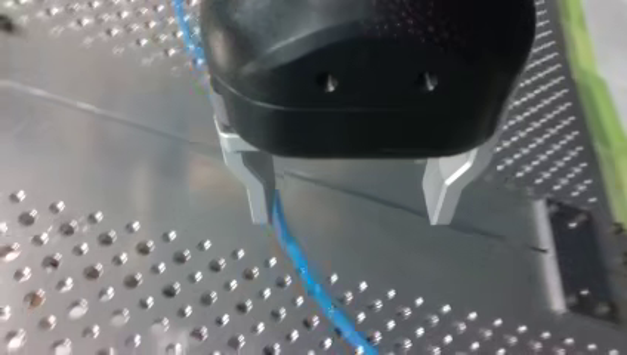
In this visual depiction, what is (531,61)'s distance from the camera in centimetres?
49.2

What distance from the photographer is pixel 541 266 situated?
0.346m

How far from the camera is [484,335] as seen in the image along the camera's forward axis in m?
0.297

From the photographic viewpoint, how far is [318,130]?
0.290 ft

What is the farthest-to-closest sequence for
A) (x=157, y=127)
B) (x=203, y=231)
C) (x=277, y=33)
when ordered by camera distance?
(x=157, y=127) → (x=203, y=231) → (x=277, y=33)

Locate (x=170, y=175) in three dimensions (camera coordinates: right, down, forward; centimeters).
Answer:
(-9.1, -1.0, 27.7)

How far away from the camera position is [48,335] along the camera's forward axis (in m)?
0.213

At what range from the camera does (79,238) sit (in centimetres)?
24.0

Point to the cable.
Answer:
(311, 284)

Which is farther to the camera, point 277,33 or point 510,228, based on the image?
point 510,228

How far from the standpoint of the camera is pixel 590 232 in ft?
1.244

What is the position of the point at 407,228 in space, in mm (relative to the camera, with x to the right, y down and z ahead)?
(63, 26, 320)

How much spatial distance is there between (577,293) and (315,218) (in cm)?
20.9

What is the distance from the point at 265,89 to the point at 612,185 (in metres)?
0.456

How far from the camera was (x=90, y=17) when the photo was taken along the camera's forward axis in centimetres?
31.6

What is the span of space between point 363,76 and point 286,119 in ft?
0.056

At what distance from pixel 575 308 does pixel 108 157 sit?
1.106 feet

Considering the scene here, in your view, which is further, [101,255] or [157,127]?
[157,127]
